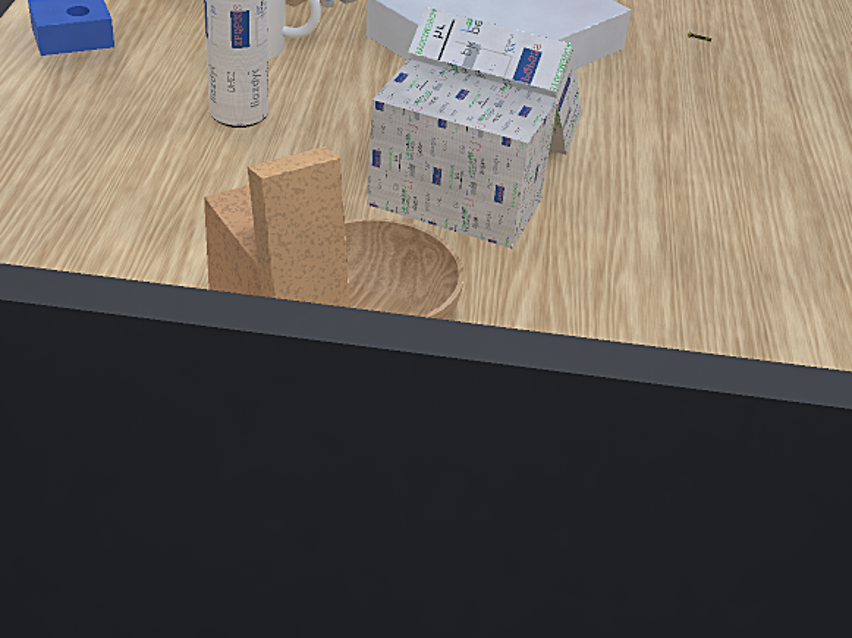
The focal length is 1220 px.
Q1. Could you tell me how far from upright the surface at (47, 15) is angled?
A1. 90°.

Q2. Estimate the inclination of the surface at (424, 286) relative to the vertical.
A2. 47°.

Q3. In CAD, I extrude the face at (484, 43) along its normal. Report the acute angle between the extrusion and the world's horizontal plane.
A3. 51°.

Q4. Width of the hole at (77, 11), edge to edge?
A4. 22 mm.

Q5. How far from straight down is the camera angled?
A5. 50°.

